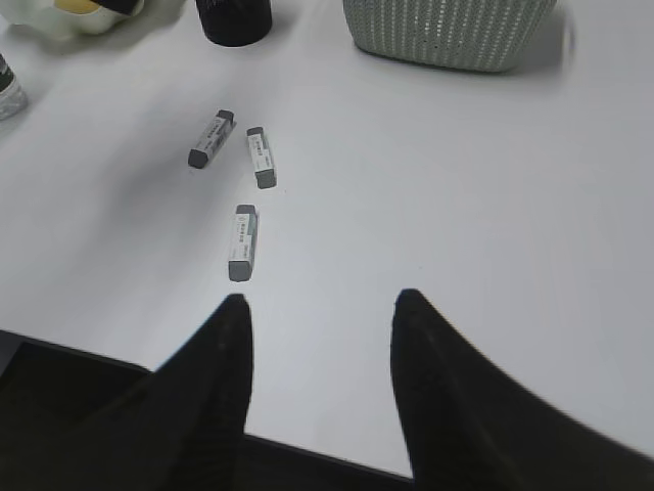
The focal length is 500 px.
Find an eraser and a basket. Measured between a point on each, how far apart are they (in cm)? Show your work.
Eraser: pixel (260, 150), depth ≈ 42.0 cm
Basket: pixel (464, 35), depth ≈ 44.0 cm
Difference in the image plane ≈ 20.4 cm
Depth difference = 44.0 - 42.0 = 2.0 cm
Total distance = sqrt(difference in the image plane^2 + depth difference^2) = sqrt(20.4^2 + 2.0^2) = 20.5 cm
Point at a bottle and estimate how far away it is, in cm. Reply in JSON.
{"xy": [12, 96], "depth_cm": 46.0}
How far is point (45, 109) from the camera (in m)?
0.472
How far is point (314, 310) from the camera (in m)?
0.348
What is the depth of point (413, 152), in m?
0.425
